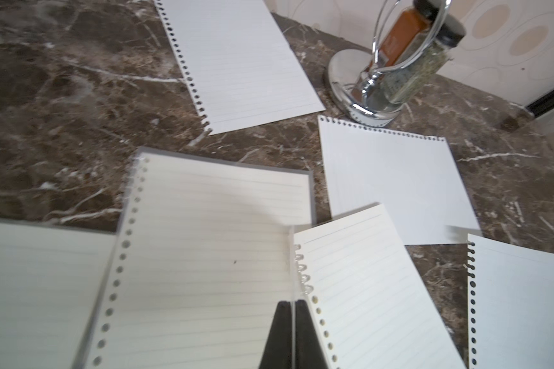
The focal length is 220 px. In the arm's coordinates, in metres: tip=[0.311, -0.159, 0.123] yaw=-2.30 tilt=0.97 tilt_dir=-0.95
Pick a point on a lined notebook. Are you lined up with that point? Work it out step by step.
Lined notebook: pixel (534, 291)
Spot straight below the gripper: (252, 309)
Offset right in the picture ≈ 0.405 m
Offset up in the picture ≈ 0.016 m
Picture right, in the arm's axes = (cos(yaw), sin(yaw)) = (cos(-2.30), sin(-2.30)) = (-0.666, -0.746)
Picture up, in the arm's axes = (-sin(yaw), cos(yaw)) = (0.746, -0.666)
Move = offset right · picture right + offset up · picture up = 0.405 · (-0.666, -0.746) + 0.016 · (0.746, -0.666) = (-0.258, -0.313) m
Goal = tip + move = (0.311, -0.159) + (-0.258, -0.313) = (0.053, -0.472) m
Length of the move = √((-0.258)² + (-0.313)²) = 0.406 m
Lined up (within 0.02 m)? 0.406 ≥ 0.02, so no
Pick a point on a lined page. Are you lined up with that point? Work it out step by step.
Lined page: pixel (383, 333)
Spot straight below the gripper: (252, 309)
Offset right in the picture ≈ 0.134 m
Offset up in the picture ≈ -0.022 m
Picture right, in the arm's axes = (cos(yaw), sin(yaw)) = (cos(-2.30), sin(-2.30)) = (-0.666, -0.746)
Picture up, in the arm's axes = (-sin(yaw), cos(yaw)) = (0.746, -0.666)
Move = offset right · picture right + offset up · picture up = 0.134 · (-0.666, -0.746) + (-0.022) · (0.746, -0.666) = (-0.106, -0.085) m
Goal = tip + move = (0.311, -0.159) + (-0.106, -0.085) = (0.205, -0.244) m
Length of the move = √((-0.106)² + (-0.085)²) = 0.136 m
Lined up (within 0.02 m)? 0.136 ≥ 0.02, so no
